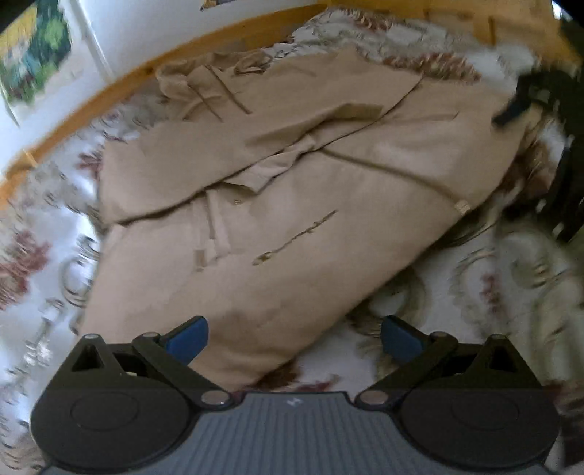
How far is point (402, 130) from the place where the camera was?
0.865 feet

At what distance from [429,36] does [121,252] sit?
0.74 meters

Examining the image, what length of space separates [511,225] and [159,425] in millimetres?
242

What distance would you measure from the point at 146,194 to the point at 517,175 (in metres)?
0.42

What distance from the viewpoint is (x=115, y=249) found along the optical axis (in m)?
0.22

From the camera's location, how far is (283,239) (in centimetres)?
19.9

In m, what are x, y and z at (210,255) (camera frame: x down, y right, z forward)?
(0.001, -0.067, 0.206)

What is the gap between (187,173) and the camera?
0.32 metres

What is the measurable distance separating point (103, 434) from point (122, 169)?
0.44 m

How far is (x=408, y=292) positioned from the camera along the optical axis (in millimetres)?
162

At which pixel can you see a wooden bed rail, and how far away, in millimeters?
(110, 95), 477 millimeters

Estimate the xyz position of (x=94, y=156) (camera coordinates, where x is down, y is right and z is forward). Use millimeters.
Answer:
(-176, -366, 371)

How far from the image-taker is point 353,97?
0.37m

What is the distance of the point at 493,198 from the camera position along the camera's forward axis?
184 mm

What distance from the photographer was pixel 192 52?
1.768 ft

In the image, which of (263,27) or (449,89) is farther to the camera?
(263,27)

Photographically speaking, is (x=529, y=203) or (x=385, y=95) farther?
(x=385, y=95)

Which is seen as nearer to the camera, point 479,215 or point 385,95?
point 479,215

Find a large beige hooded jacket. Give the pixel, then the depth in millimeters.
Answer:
(292, 190), 233 millimeters
